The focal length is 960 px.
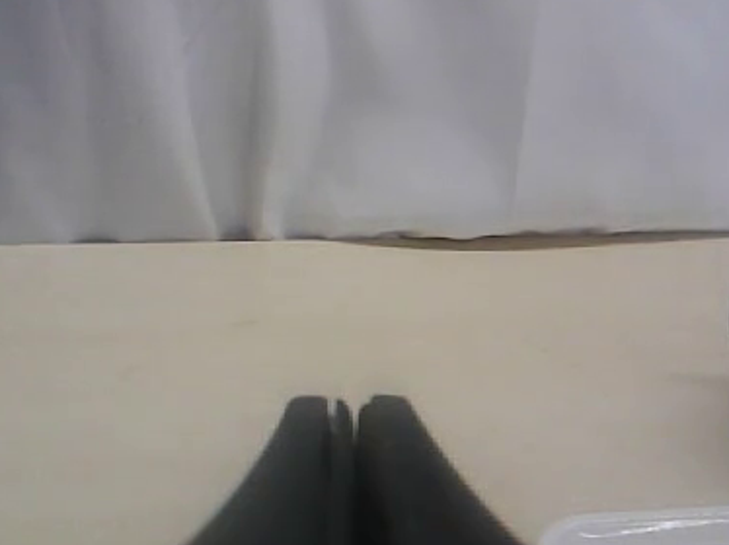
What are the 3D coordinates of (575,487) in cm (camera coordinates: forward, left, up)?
(45.8, -10.0, -10.2)

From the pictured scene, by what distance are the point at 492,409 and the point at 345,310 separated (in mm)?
135

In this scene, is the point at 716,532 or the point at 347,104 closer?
the point at 716,532

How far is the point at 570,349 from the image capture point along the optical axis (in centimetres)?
57.6

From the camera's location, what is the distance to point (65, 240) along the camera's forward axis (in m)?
0.68

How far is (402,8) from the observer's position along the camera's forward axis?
0.62 meters

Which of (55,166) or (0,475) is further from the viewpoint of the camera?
(55,166)

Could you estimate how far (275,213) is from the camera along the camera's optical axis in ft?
2.25

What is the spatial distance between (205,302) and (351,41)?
0.644ft

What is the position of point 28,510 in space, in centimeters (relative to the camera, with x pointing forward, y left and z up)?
(43.4, 15.1, -10.7)

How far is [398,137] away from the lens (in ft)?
2.17

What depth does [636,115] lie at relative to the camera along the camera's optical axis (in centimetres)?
67.6

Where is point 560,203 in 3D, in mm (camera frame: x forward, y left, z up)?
(699, -143, 51)

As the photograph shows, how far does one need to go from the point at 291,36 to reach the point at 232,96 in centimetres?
5.9

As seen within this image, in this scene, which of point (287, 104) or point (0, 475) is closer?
point (0, 475)

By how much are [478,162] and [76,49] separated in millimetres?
280

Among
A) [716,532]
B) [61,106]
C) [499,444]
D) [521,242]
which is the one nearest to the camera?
[716,532]

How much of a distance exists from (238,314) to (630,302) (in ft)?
0.84

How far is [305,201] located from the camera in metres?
0.69

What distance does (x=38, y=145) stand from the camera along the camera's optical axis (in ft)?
2.12

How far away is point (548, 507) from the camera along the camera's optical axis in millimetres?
446

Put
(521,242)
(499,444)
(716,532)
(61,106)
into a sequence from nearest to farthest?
(716,532)
(499,444)
(61,106)
(521,242)

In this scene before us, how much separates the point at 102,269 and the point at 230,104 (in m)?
0.14
